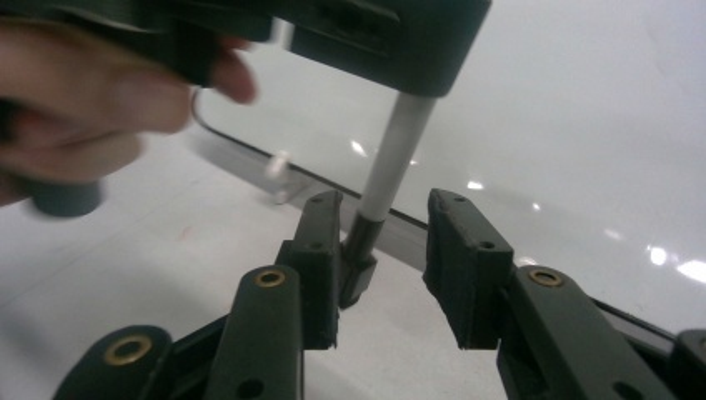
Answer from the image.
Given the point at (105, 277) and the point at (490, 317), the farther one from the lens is the point at (105, 277).
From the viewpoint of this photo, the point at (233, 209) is 27 cm away.
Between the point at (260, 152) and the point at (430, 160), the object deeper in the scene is the point at (260, 152).
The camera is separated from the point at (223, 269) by 23 cm.
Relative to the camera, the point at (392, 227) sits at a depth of 25 cm.
